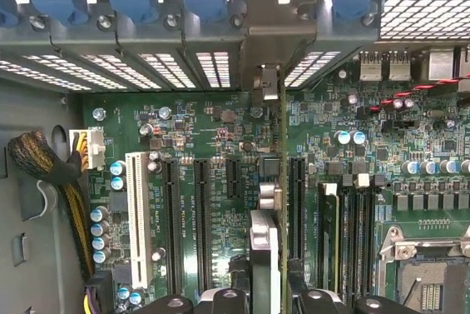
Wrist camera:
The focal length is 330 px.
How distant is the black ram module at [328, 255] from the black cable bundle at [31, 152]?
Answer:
17.8 centimeters
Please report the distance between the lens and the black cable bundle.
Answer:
14.2 centimeters
